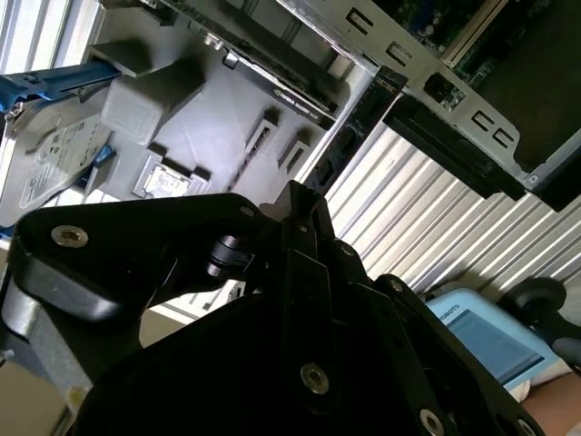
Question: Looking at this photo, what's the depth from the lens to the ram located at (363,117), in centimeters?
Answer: 13.3

